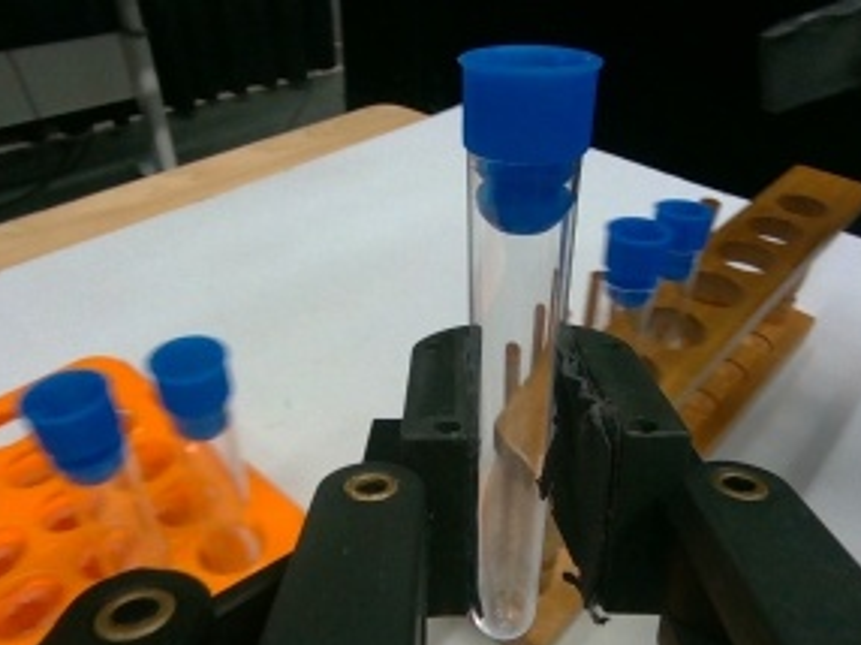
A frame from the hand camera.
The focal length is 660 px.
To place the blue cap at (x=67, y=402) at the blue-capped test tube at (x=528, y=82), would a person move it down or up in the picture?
up
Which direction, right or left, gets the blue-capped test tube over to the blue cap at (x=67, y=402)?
left
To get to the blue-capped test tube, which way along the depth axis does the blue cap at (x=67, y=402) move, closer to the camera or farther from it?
closer
